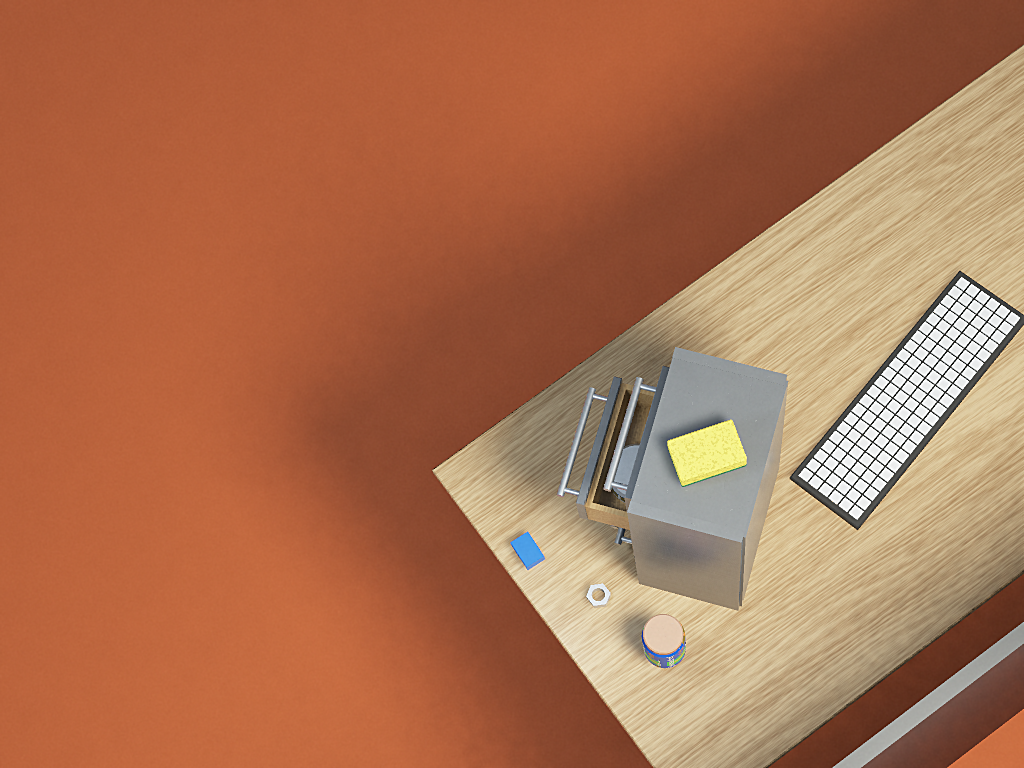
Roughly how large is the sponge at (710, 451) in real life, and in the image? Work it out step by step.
Actual span ≈ 9.2 cm
Edges: (674, 464), (740, 442)
Span in pixels = sqrt((740 - 674)^2 + (464 - 442)^2) = 70 px
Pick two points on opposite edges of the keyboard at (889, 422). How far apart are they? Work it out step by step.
Actual span ≈ 43.5 cm
Edges: (823, 504), (993, 294)
Span in pixels = sqrt((993 - 823)^2 + (504 - 294)^2) = 270 px
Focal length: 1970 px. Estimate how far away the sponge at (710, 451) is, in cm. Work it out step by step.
Depth = focal length * actual span / span in pixels = 1970 * 9.2 / 70 = 258.9 cm
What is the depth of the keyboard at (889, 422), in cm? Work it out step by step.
Depth = focal length * actual span / span in pixels = 1970 * 43.5 / 270 = 317.4 cm
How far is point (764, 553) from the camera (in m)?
3.00
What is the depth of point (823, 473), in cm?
301.2
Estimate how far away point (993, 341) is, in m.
3.05
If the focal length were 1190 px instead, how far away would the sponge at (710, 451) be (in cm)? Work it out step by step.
Depth = focal length * actual span / span in pixels = 1190 * 9.2 / 70 = 156.4 cm
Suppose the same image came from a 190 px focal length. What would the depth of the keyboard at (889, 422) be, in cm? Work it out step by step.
Depth = focal length * actual span / span in pixels = 190 * 43.5 / 270 = 30.6 cm
